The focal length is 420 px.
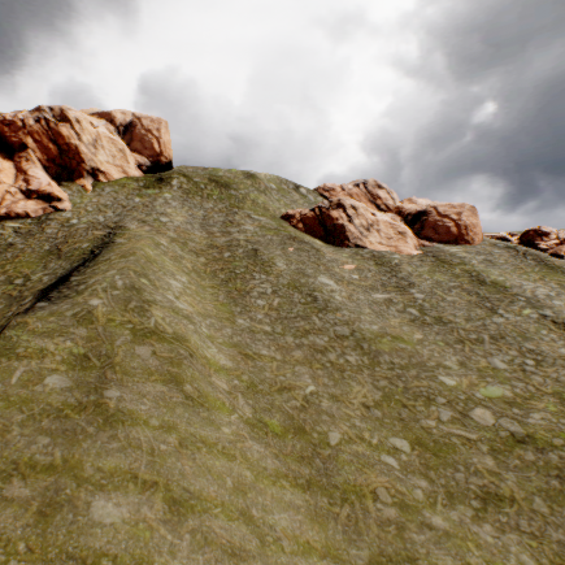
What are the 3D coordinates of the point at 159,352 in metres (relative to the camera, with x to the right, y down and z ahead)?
(-6.76, 3.82, 22.20)

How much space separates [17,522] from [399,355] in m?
23.4

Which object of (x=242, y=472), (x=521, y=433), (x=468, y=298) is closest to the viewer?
(x=242, y=472)

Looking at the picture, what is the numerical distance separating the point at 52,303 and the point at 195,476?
15592mm

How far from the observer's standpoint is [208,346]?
25446mm

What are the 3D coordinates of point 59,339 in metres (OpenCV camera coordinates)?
(-11.70, 2.99, 21.02)

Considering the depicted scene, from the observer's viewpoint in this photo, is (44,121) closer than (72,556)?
No

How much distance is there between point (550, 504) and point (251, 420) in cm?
1383

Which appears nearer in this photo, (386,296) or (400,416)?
(400,416)

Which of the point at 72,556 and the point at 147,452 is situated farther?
the point at 147,452

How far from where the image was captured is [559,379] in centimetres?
2714

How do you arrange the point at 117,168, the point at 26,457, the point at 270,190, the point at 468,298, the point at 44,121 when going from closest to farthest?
1. the point at 26,457
2. the point at 468,298
3. the point at 44,121
4. the point at 117,168
5. the point at 270,190

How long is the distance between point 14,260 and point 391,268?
123 ft

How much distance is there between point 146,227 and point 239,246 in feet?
34.8

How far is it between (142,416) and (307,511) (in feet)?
26.1

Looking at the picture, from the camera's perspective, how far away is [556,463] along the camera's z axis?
2097cm

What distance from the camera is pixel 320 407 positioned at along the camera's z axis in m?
23.4

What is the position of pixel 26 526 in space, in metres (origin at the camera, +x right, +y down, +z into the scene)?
(-7.79, 7.42, 12.08)

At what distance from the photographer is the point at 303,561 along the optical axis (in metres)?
14.4

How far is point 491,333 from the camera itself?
32.6 meters

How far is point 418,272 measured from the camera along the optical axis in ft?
143

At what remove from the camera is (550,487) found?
19.7 meters

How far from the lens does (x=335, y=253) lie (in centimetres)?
4798
